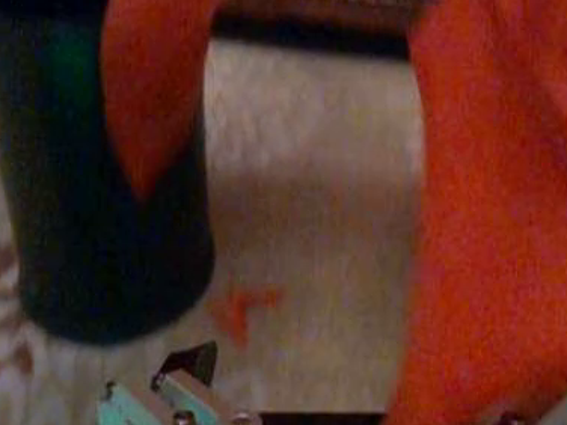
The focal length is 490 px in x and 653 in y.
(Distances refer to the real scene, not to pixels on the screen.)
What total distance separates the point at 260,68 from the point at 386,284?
560 millimetres

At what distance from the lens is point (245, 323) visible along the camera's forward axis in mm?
560

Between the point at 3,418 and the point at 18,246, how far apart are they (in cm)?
13.1

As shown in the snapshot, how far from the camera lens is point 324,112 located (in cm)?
92.6

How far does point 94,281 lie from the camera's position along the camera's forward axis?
506 millimetres

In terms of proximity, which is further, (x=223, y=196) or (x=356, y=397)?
(x=223, y=196)

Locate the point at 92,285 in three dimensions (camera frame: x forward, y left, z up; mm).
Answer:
(508, 193, -56)

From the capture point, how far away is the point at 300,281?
0.611 m

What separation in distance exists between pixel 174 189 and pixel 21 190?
0.142m

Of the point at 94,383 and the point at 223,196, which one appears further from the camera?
the point at 223,196

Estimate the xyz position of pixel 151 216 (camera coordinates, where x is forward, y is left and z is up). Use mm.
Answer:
(500, 132, -3)

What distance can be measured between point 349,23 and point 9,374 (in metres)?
0.769

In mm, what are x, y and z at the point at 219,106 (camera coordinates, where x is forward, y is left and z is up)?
(922, 119, 150)

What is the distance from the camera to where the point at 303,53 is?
43.64 inches

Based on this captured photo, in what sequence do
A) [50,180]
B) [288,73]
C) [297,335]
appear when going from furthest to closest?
1. [288,73]
2. [297,335]
3. [50,180]

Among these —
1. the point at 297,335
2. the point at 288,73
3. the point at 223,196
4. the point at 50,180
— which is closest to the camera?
the point at 50,180

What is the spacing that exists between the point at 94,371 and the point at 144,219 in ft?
0.421

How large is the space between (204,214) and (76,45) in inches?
8.63

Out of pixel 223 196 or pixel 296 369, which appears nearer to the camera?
pixel 296 369

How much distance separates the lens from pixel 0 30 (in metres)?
0.405

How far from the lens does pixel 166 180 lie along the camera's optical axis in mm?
498

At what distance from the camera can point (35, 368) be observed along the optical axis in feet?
1.667

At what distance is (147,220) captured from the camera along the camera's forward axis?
1.638 ft
